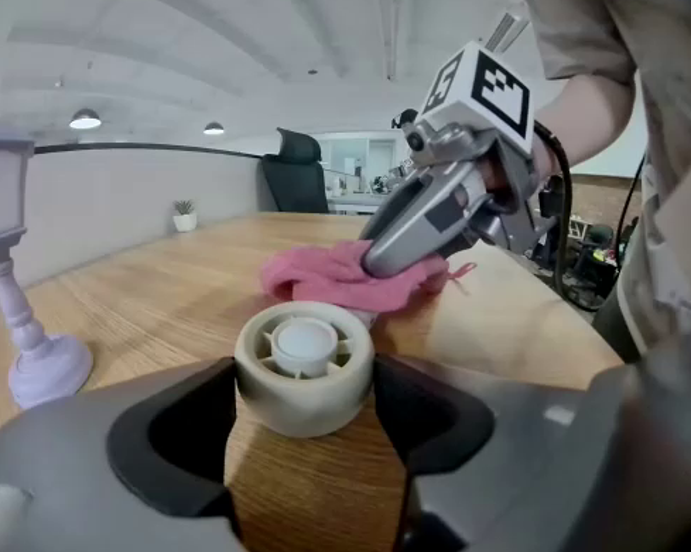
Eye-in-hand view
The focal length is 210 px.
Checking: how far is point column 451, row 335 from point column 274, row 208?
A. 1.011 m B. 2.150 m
A

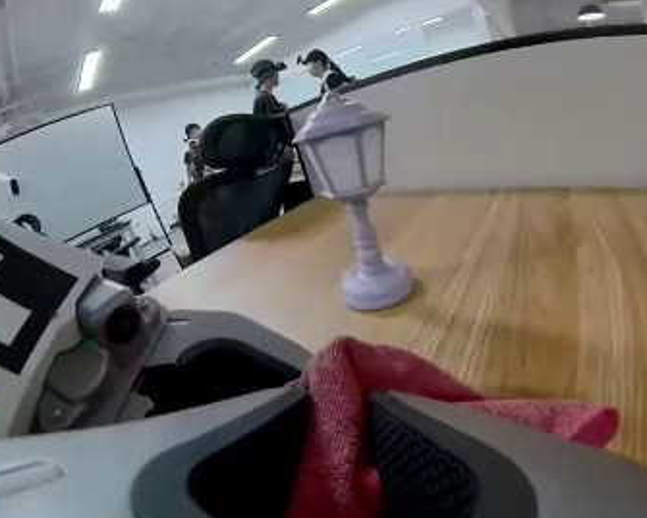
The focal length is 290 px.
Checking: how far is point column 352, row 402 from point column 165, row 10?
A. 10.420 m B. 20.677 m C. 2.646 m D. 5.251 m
D

